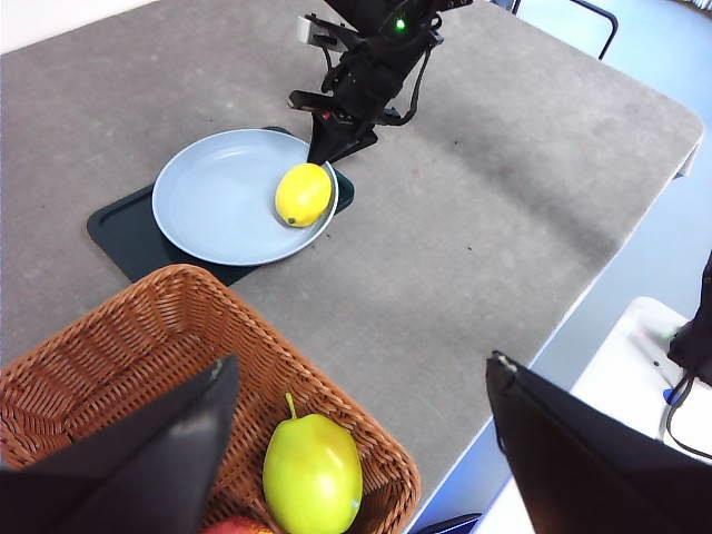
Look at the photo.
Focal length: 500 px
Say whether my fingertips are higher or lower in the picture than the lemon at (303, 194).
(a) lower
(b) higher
(a) lower

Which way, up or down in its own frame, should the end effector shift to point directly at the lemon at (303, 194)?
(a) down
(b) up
(a) down

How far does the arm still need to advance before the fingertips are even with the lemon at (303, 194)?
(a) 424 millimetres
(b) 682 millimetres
(a) 424 millimetres

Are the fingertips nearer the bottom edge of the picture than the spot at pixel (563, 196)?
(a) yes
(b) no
(a) yes

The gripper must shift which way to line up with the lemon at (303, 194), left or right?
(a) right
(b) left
(b) left

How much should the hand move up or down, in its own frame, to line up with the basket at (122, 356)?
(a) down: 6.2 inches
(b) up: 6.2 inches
(a) down: 6.2 inches

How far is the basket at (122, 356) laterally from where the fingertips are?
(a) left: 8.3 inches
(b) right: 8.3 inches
(a) left: 8.3 inches

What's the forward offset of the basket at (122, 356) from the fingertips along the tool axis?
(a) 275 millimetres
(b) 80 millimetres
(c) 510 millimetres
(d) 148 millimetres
(a) 275 millimetres

